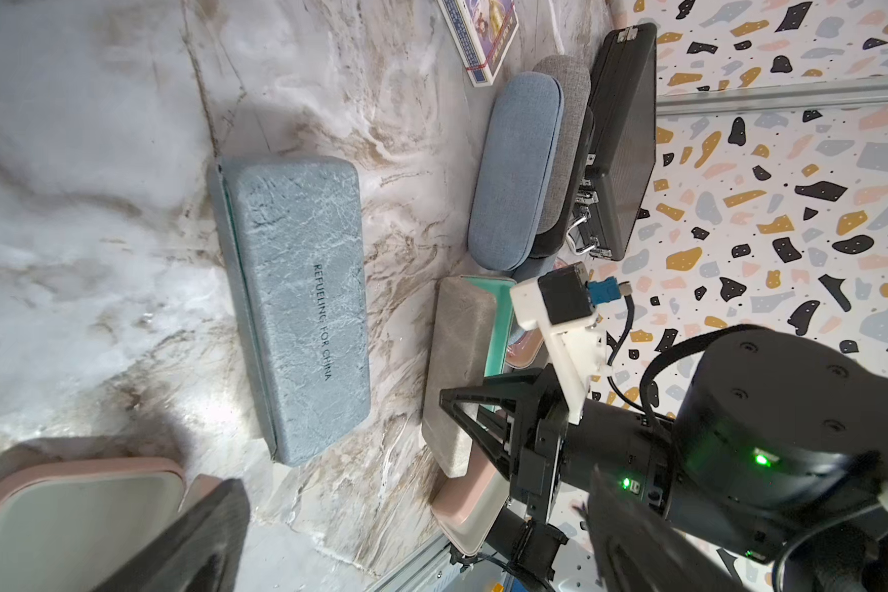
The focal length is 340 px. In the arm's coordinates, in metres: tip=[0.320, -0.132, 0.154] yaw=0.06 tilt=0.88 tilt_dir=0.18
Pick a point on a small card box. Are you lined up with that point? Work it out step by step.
Small card box: at (479, 27)
Where the gripper would land, going straight down: (211, 335)
Gap right in the image ≈ 0.206 m
Gap up in the image ≈ 0.164 m
Image right, in the arm's axes = (cos(yaw), sin(yaw)) = (cos(0.06), sin(0.06)) = (0.998, 0.060)
Image up, in the arm's axes = (-sin(yaw), cos(yaw)) = (-0.060, 0.998)
Move = gap right * image right + gap up * image up = 0.206 * (0.998, 0.060) + 0.164 * (-0.060, 0.998) = (0.196, 0.176) m
New position = tip + move = (0.320, -0.132) + (0.196, 0.176) = (0.516, 0.044) m
Distance to move = sqrt(0.196^2 + 0.176^2) = 0.263 m
Lined up (within 0.02 m)? 0.263 >= 0.02, so no
